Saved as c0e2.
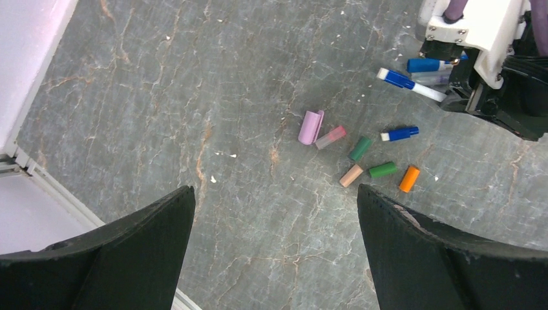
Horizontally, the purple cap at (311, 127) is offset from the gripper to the right.
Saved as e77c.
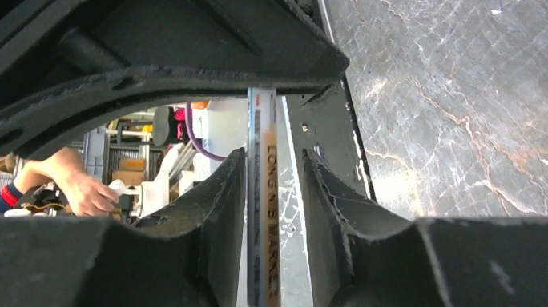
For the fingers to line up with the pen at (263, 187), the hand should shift 3 mm left.
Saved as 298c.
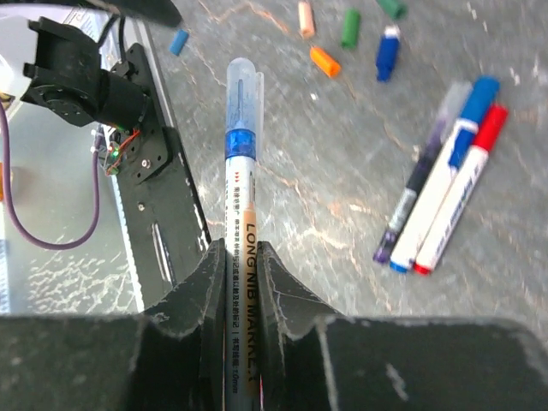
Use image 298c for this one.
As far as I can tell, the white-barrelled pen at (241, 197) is 132 mm from the camera.
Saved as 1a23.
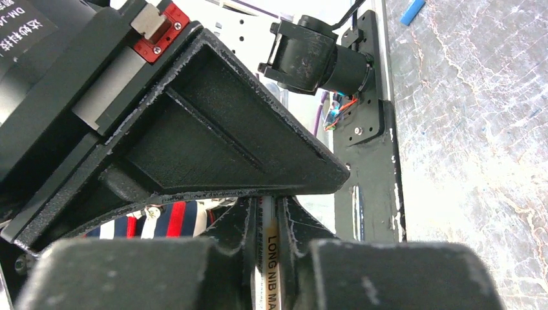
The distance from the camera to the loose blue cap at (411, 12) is 338 mm.
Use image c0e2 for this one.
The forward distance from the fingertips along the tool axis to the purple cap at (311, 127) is 159 mm.
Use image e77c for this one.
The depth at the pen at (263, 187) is 117 mm.
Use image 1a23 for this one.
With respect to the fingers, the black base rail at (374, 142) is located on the right.
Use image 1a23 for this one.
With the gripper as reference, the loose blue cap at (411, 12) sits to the right.
